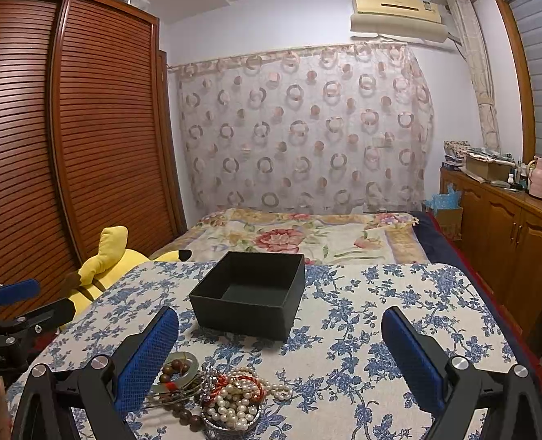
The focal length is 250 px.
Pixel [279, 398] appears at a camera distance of 20.2 centimeters.
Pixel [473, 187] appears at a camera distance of 134.2 centimeters.
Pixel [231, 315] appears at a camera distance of 29.0 centimeters.
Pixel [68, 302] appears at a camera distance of 13.1 centimeters.
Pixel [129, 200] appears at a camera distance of 110.2 centimeters.
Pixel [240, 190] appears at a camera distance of 234.4 centimeters.
